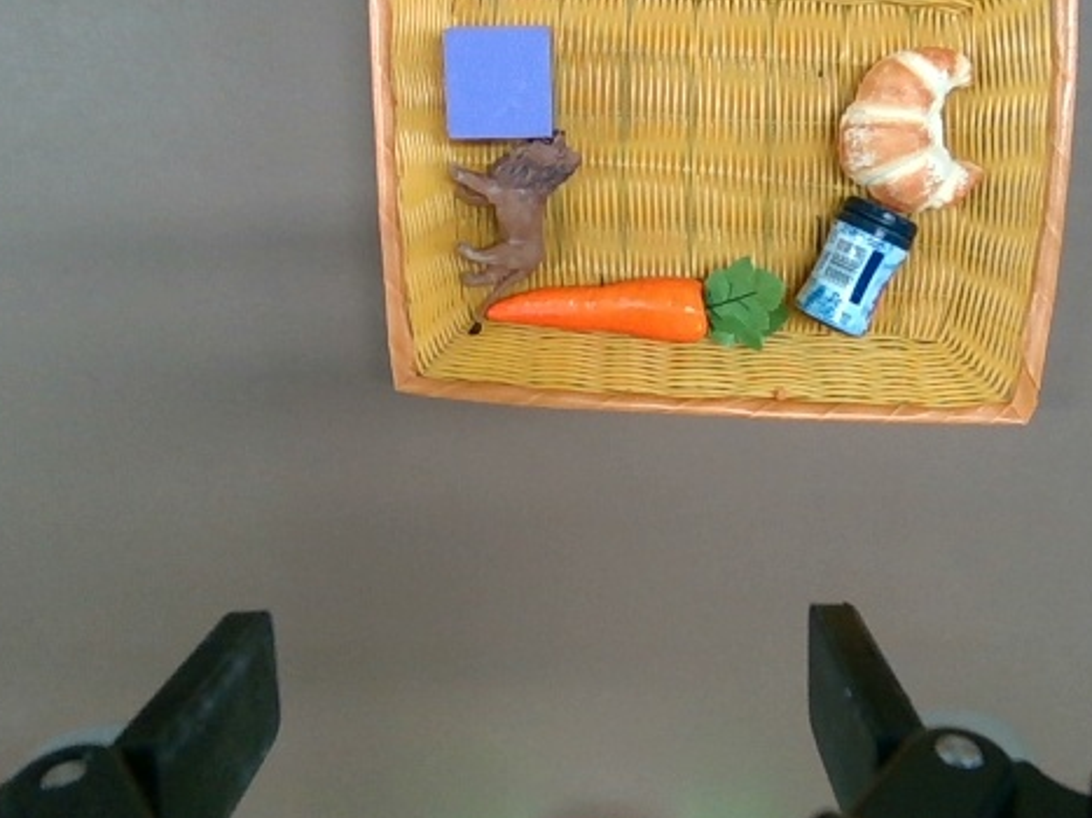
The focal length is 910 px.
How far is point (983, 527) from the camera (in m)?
0.62
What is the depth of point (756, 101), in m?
0.57
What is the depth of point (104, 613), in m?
0.66
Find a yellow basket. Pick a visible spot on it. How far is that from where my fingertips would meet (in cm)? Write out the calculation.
Where the fingertips would meet: pixel (546, 620), depth ≈ 16.4 cm
Yellow basket: pixel (719, 36), depth ≈ 56.3 cm
Forward = object depth − fingertip depth = 56.3 − 16.4 = 39.9 cm
Right of the fingertips ≈ 8.1 cm
Down from the fingertips ≈ -21.9 cm
Total distance = √(forward² + right² + down²) = √(39.9² + 8.1² + (-21.9)²) = 46.2 cm
